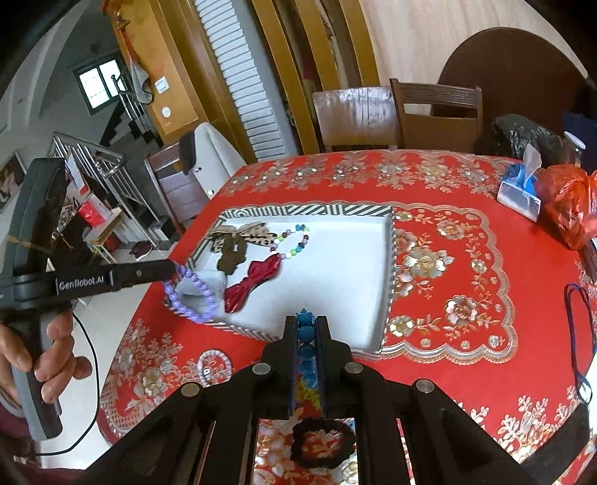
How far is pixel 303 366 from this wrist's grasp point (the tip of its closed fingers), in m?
0.02

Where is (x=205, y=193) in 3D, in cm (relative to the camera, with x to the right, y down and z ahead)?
(-44.0, -32.8, 95.4)

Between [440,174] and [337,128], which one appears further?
[337,128]

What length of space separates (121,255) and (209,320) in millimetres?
2882

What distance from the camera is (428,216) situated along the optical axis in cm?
34.5

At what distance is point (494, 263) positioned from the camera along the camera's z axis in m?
0.25

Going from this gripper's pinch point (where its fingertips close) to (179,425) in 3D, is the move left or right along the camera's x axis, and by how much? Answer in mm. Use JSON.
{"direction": "left", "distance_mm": 38}

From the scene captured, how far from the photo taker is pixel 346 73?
769 mm

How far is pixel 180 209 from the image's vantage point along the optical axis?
3.317ft

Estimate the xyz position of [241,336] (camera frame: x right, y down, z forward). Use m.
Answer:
(-0.079, 0.096, 0.291)

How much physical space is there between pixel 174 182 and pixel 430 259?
108.0cm

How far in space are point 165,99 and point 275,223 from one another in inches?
43.49

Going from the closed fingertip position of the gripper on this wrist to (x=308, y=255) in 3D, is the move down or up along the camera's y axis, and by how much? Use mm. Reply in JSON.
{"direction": "up", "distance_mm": 51}

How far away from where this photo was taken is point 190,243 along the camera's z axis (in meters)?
0.48

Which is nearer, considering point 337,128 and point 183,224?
point 337,128

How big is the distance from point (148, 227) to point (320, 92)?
2.10 m

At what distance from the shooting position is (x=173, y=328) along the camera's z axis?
331 millimetres

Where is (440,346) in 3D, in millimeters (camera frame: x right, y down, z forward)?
(158, 92, 216)

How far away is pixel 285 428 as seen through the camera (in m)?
0.20

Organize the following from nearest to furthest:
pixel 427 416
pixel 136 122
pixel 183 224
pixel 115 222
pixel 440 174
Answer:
pixel 427 416
pixel 440 174
pixel 183 224
pixel 115 222
pixel 136 122

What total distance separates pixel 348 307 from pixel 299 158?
0.50m

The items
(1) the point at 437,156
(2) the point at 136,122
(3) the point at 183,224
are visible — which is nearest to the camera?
(1) the point at 437,156

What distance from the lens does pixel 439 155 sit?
1.530ft

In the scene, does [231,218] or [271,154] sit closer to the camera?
[231,218]

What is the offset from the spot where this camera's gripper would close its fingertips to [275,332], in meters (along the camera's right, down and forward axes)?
(-0.034, 0.049, 0.155)

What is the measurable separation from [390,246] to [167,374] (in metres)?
0.38

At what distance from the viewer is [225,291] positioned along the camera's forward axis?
33.1 centimetres
